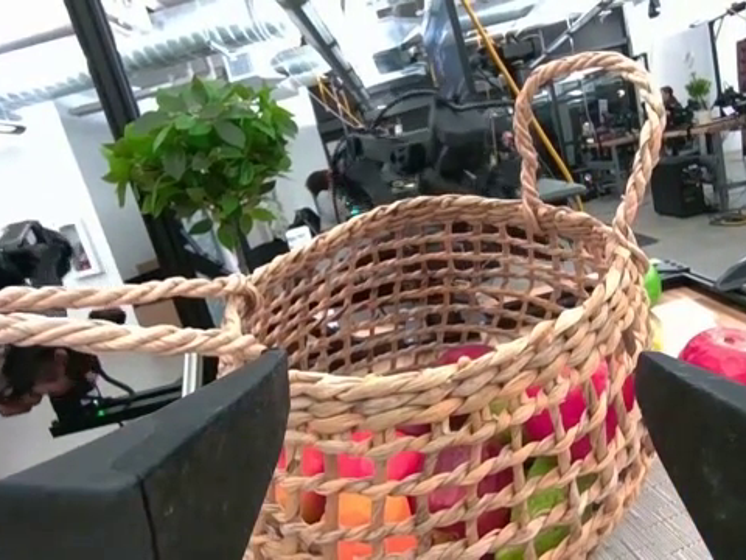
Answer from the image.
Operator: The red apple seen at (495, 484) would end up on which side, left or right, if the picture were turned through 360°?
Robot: right
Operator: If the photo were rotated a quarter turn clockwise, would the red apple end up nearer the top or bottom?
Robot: bottom
